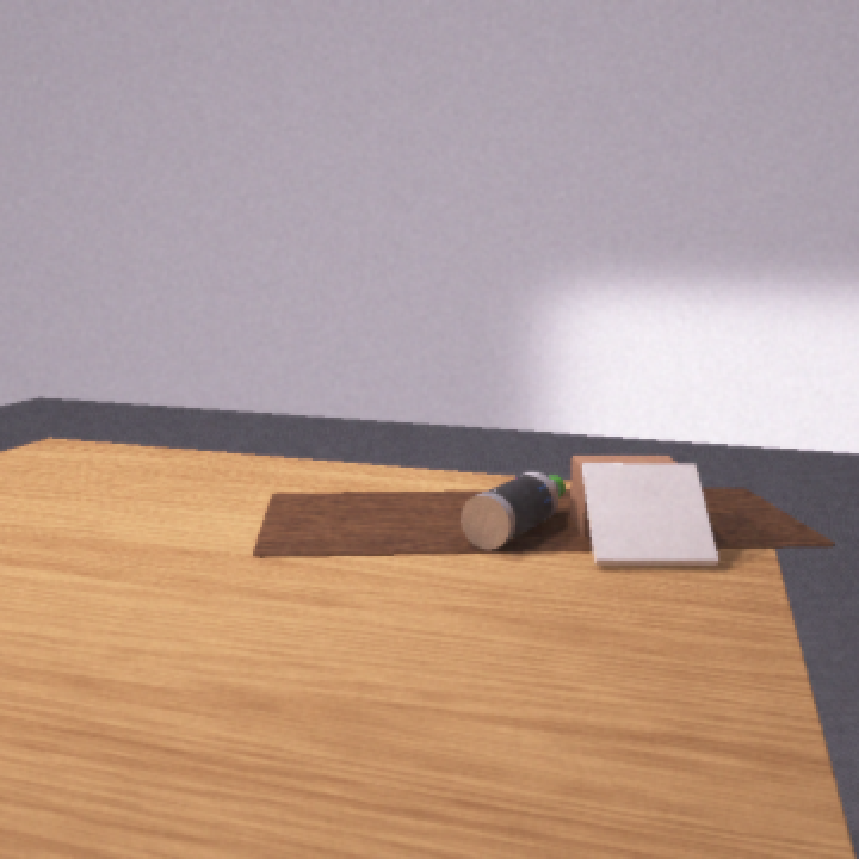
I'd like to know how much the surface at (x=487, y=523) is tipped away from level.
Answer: 90 degrees
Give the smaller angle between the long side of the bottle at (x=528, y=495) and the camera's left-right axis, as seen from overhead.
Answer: 57 degrees
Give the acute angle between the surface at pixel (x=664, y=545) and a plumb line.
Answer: 51 degrees
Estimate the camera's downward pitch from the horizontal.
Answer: 11 degrees
